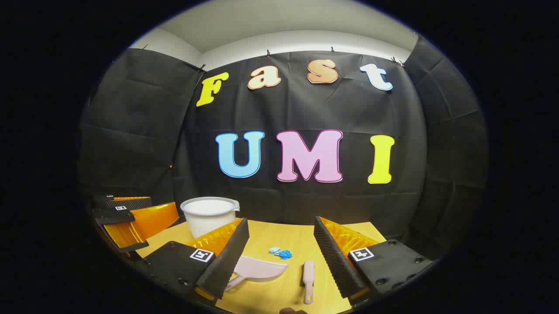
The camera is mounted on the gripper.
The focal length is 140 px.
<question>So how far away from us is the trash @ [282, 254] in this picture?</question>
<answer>39.2 cm</answer>
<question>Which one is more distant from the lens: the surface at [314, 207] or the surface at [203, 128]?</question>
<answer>The surface at [203, 128]</answer>
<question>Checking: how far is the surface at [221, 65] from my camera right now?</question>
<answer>87.1 cm</answer>
